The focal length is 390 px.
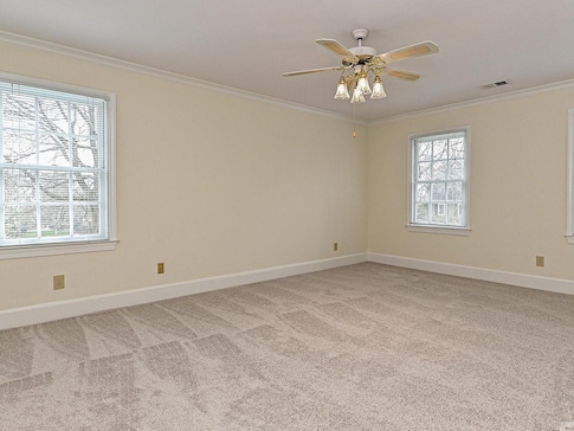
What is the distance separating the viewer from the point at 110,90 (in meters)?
3.88

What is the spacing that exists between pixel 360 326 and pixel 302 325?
1.65ft

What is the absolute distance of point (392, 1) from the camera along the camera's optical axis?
2558 millimetres

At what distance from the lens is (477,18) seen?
2.78 meters

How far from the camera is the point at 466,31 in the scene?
2998 millimetres

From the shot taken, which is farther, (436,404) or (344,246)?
(344,246)

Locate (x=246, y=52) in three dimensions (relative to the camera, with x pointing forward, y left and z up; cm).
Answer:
(354, 36, 150)

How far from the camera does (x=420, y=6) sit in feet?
8.58

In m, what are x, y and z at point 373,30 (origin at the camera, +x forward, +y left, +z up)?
(2.98, -0.68, 1.45)

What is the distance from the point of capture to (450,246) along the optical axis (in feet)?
17.9

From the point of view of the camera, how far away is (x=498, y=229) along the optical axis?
4.95 m

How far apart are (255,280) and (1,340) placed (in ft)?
8.74

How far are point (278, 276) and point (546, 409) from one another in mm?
3646

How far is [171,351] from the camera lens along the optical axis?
113 inches

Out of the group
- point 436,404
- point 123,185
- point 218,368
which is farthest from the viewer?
point 123,185

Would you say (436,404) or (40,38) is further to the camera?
(40,38)

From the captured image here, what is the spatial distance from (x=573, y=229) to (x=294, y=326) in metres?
3.45

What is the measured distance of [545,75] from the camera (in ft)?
13.2

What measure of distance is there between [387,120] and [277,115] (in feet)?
6.50

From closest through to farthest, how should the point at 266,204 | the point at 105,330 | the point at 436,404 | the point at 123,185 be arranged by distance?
the point at 436,404 < the point at 105,330 < the point at 123,185 < the point at 266,204

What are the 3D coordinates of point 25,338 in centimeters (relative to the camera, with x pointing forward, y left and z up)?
(317, 205, -96)

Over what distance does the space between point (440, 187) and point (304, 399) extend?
4354 millimetres

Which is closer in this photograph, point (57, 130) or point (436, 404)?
point (436, 404)
